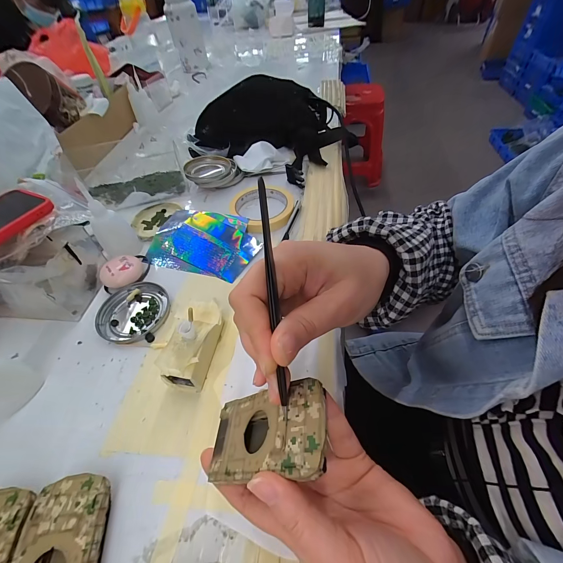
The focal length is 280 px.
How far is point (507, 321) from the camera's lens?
0.678 feet

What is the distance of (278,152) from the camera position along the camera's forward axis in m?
0.53

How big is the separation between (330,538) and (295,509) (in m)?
0.02

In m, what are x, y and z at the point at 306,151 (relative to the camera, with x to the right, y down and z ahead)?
(0.046, -0.238, 0.506)

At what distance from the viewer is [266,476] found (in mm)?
139

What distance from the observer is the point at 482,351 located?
0.750 feet

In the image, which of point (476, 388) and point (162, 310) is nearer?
point (476, 388)

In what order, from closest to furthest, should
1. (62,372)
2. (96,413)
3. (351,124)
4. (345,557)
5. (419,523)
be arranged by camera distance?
(345,557)
(419,523)
(96,413)
(62,372)
(351,124)

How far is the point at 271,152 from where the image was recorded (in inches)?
20.14

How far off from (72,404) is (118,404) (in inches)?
1.77

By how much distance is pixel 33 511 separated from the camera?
0.19 m

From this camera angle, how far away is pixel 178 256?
0.38m

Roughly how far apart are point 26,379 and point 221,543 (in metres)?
0.23

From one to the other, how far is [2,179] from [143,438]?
1.306 ft

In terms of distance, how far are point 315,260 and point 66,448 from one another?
10.54 inches

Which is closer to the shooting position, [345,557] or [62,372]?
[345,557]

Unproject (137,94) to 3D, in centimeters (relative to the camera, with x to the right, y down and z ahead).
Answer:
(-32.8, -42.4, 62.6)

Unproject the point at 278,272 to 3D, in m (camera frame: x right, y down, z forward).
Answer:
(-0.001, -0.005, 0.154)

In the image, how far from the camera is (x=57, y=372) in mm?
283

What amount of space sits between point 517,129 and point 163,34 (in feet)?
7.99

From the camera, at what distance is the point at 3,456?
0.23 metres

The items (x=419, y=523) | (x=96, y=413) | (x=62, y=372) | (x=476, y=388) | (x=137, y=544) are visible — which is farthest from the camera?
(x=62, y=372)

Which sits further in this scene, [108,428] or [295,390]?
[108,428]
